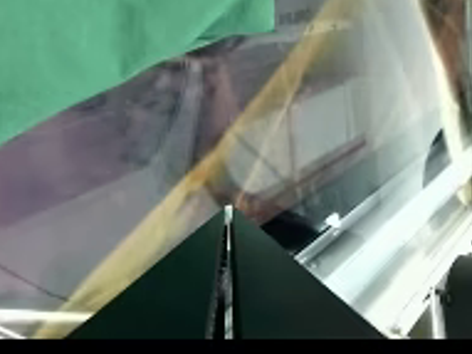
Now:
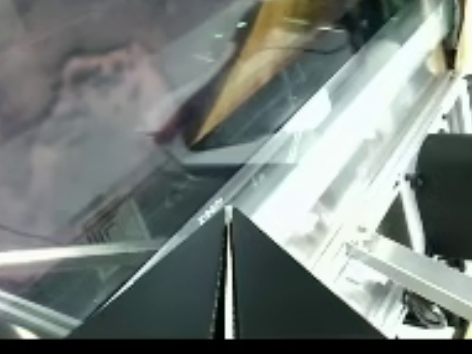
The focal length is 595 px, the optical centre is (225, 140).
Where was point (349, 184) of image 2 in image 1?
[385, 289]
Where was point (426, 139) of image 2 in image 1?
[456, 260]
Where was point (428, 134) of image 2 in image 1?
[458, 256]
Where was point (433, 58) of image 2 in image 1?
[464, 190]
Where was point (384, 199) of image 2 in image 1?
[415, 308]
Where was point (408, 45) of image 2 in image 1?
[446, 172]
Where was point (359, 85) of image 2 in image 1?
[401, 199]
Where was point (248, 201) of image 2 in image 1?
hidden
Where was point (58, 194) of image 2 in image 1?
[163, 243]
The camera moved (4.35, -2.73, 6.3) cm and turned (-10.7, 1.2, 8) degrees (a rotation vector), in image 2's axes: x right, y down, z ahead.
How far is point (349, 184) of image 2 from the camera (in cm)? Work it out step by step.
In image 1: (385, 289)
Lens distortion: small
With the camera's turn undone = (385, 289) rotated by (10.7, -1.2, -8) degrees = (379, 153)
Parallax in y = 153 - 184 = -31 px
Pixels from centre = 153 - 140 = 13 px
Depth = (focal length * move down - pixels from centre * move ahead) / parallax = (595 * (-2.73) - 13 * 6.3) / (-31) = (-1624.35 - 81.9) / (-31) = -1706.25 / (-31) = 55.0 cm
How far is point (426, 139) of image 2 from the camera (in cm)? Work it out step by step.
In image 1: (456, 260)
Lens distortion: small
With the camera's turn undone = (456, 260) rotated by (10.7, -1.2, -8) degrees = (445, 116)
Parallax in y = 116 - 139 = -23 px
Pixels from centre = 116 - 140 = -24 px
Depth = (focal length * move down - pixels from centre * move ahead) / parallax = (595 * (-2.73) - (-24) * 6.3) / (-23) = (-1624.35 - (-151.2)) / (-23) = -1473.15 / (-23) = 64.0 cm
